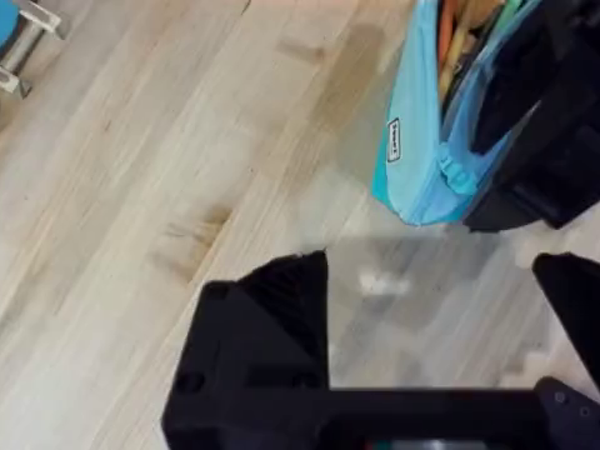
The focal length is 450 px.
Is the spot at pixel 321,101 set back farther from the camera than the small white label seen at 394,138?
Yes

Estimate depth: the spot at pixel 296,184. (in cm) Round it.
40cm.

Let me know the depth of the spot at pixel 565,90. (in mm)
189mm from the camera.

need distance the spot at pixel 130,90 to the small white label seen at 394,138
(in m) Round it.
About 0.25m, straight-line.

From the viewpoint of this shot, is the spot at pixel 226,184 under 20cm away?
No

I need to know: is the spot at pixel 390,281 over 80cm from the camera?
No

